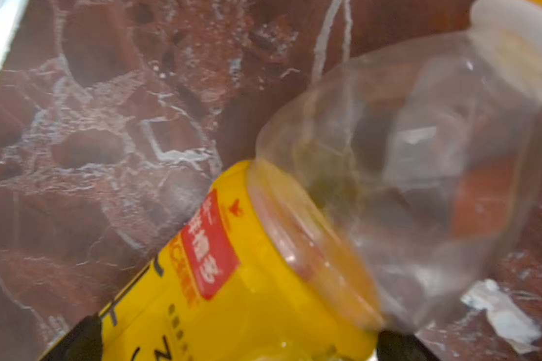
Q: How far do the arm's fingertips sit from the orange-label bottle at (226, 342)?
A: 19 millimetres
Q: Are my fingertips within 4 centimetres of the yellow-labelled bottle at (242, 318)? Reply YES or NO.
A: YES
